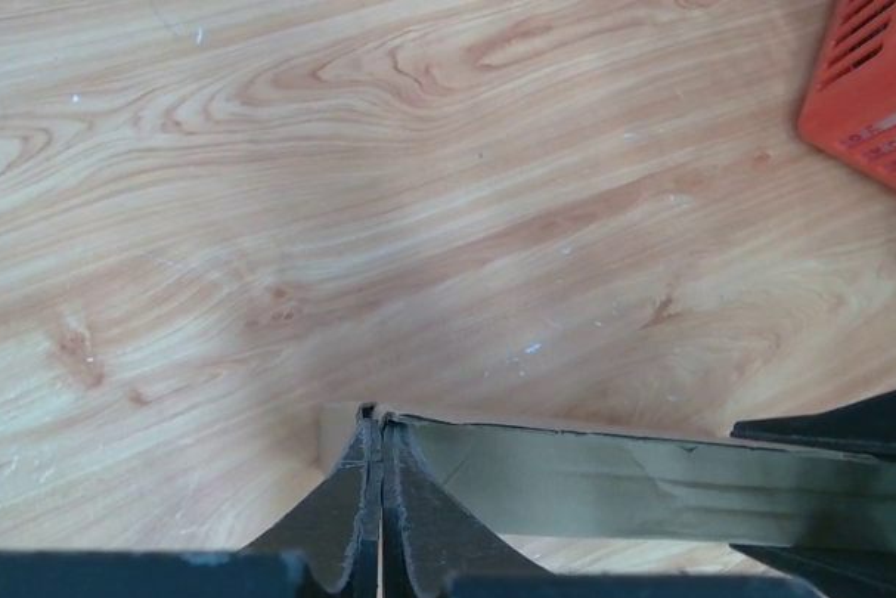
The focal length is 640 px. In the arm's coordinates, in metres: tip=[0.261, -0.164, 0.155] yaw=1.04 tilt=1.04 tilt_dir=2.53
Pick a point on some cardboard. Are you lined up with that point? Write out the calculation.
Cardboard: at (552, 479)
Where the gripper would land if lowered vertically: (334, 443)
Offset right in the image: about 0.048 m
Offset up in the image: about -0.011 m
Image right, in the arm's axes = (cos(yaw), sin(yaw)) = (cos(1.04), sin(1.04)) = (0.506, 0.862)
Image up, in the arm's axes = (-sin(yaw), cos(yaw)) = (-0.862, 0.506)
Move = offset right * image right + offset up * image up = 0.048 * (0.506, 0.862) + (-0.011) * (-0.862, 0.506) = (0.034, 0.036) m
Goal = tip + move = (0.261, -0.164) + (0.034, 0.036) = (0.295, -0.128) m
Length of the move = sqrt(0.034^2 + 0.036^2) = 0.050 m
Lined up (within 0.02 m)? 0.050 >= 0.02, so no
